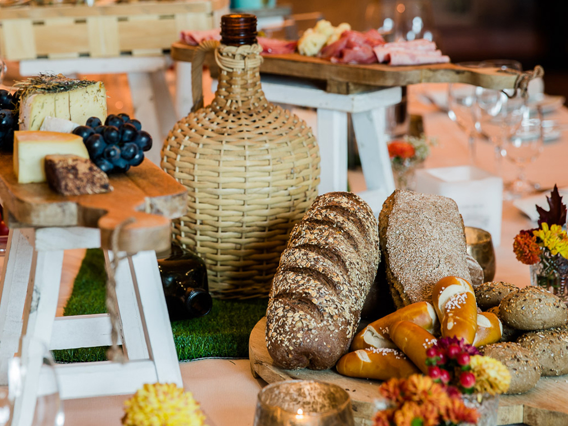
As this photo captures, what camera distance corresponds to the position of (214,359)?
1.16m

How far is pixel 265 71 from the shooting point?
5.49 ft

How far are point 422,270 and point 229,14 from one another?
0.52 meters

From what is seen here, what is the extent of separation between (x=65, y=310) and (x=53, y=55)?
33.0 inches

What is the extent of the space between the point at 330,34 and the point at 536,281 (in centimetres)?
67

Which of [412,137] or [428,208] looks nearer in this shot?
[428,208]

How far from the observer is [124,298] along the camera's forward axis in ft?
3.37

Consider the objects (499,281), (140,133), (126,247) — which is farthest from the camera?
(499,281)

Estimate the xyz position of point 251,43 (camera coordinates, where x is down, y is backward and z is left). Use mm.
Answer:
(-278, -1337, 53)

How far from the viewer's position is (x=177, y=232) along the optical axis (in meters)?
1.36

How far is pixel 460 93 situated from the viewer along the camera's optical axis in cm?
201

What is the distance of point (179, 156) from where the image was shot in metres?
1.31

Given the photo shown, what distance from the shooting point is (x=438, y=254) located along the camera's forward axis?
1.18 m

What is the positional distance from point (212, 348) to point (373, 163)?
2.11 ft

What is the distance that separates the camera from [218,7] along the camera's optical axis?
2.07 m

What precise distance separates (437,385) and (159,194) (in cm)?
33

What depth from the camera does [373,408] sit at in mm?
920

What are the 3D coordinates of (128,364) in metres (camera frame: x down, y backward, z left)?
(0.18, -0.94, 0.18)

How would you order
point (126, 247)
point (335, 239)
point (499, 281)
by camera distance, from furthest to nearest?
point (499, 281), point (335, 239), point (126, 247)

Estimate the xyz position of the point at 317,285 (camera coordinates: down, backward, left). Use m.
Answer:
(0.09, -1.04, -0.04)

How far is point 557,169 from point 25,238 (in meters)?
1.46

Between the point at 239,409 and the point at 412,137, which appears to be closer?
the point at 239,409

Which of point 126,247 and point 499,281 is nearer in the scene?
point 126,247
